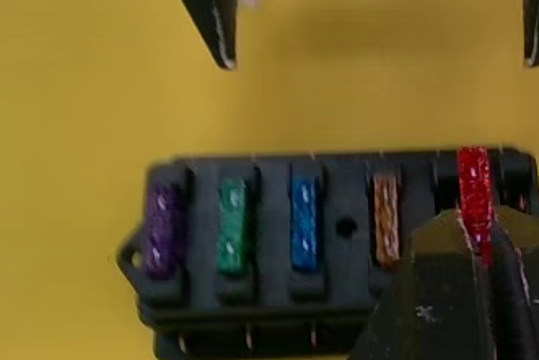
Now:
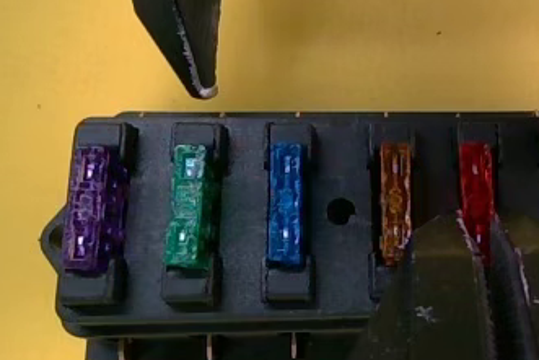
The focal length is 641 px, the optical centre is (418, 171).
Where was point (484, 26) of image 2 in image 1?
[456, 81]
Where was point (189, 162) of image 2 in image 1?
[233, 193]
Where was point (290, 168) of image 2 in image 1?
[307, 196]
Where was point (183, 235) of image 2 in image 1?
[230, 248]
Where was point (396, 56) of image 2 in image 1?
[387, 106]
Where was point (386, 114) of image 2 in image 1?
[381, 153]
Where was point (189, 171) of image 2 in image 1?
[233, 201]
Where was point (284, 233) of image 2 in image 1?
[303, 245]
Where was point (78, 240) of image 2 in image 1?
[154, 252]
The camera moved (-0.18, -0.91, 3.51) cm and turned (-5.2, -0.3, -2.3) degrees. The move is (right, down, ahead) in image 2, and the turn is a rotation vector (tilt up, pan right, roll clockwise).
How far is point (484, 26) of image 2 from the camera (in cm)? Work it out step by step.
Same point in image 1: (456, 81)
Lens distortion: small
With the camera's turn undone = (456, 81) rotated by (5.2, 0.3, 2.3) degrees = (465, 22)
Parallax in x = 465 - 484 = -19 px
Pixels from centre = 465 - 418 = 47 px
Depth = (focal length · move right - pixels from centre · move ahead) / parallax = (641 · (-0.18) - 47 · 3.51) / (-19) = (-115.38 - 164.97) / (-19) = -280.35 / (-19) = 14.8 cm
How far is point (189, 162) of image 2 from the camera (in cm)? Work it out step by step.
Same point in image 1: (233, 193)
Lens distortion: small
With the camera's turn undone = (233, 193) rotated by (5.2, 0.3, 2.3) degrees = (237, 127)
Parallax in x = 237 - 189 = 48 px
Pixels from centre = 237 - 418 = -181 px
Depth = (focal length · move right - pixels from centre · move ahead) / parallax = (641 · (-0.18) - (-181) · 3.51) / 48 = (-115.38 - (-635.31)) / 48 = 519.93 / 48 = 10.8 cm
